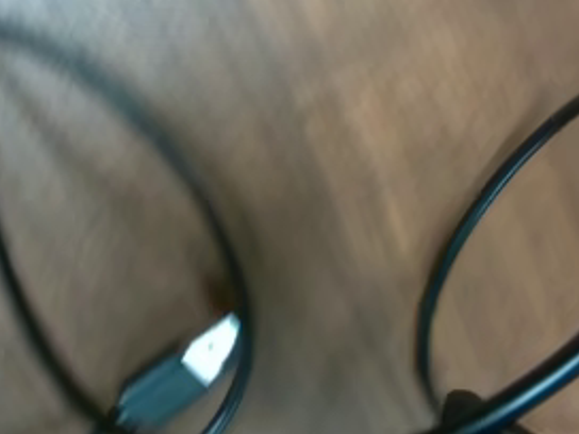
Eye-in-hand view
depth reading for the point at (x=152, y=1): 14 centimeters
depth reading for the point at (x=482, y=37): 16 centimeters
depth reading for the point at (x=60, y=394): 16 centimeters
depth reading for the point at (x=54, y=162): 15 centimeters
